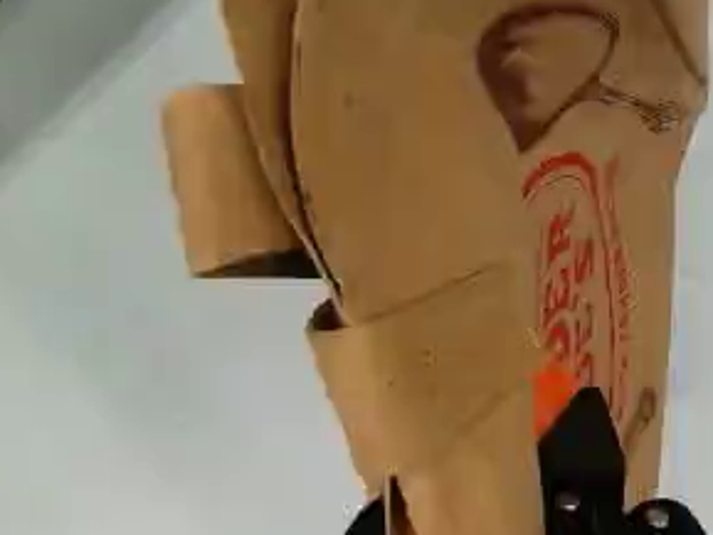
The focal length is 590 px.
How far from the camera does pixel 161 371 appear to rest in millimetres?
683

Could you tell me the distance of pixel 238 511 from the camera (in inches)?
26.38

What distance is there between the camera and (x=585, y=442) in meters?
0.14

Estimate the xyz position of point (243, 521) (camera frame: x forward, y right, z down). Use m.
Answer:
(0.669, -0.113, 0.265)

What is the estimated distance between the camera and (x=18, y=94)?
0.71m

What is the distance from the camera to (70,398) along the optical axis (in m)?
0.72

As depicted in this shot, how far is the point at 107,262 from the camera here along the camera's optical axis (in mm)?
691

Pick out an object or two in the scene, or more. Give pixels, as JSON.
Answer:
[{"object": "bag", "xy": [452, 77]}]

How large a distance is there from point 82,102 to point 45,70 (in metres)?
0.05

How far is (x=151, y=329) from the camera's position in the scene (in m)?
0.68

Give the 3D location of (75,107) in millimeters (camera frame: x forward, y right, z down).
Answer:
(687, -269, -160)

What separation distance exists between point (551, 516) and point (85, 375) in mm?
674

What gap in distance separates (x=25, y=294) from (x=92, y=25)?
28.4cm

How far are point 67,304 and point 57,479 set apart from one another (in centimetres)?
19.2

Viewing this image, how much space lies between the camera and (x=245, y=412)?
656mm
